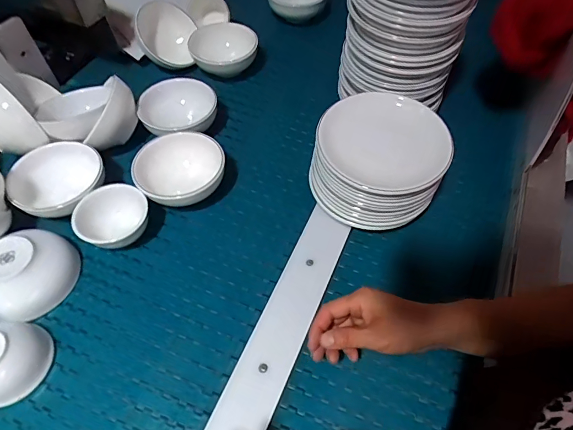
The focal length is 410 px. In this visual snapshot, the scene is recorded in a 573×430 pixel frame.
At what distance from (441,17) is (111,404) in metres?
0.573

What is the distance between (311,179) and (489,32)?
338 mm

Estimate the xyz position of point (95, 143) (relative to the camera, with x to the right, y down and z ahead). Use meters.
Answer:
(-0.272, -0.103, 0.606)

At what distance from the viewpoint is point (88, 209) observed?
522mm

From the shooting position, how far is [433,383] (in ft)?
1.387

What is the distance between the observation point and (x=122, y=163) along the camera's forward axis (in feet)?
2.031

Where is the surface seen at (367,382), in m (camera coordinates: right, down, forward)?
(0.087, 0.179, 0.428)

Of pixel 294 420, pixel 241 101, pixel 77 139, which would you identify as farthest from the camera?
pixel 241 101

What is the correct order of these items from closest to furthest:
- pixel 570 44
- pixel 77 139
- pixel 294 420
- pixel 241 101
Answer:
pixel 294 420, pixel 570 44, pixel 77 139, pixel 241 101

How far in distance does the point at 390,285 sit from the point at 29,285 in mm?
417

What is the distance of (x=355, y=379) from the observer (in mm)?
431

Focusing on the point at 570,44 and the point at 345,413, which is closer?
the point at 345,413

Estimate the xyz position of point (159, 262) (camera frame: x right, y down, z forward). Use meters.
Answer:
(-0.157, 0.060, 0.521)

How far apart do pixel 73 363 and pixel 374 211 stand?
14.78 inches

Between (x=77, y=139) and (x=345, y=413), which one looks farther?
(x=77, y=139)

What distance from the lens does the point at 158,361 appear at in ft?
1.483

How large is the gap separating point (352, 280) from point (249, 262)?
13.1cm

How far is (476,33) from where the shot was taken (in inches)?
21.87

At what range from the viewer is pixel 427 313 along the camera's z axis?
0.363 m

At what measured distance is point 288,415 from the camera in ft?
1.356

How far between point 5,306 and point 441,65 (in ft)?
2.018

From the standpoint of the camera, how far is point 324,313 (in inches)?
15.36

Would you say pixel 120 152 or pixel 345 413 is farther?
pixel 120 152
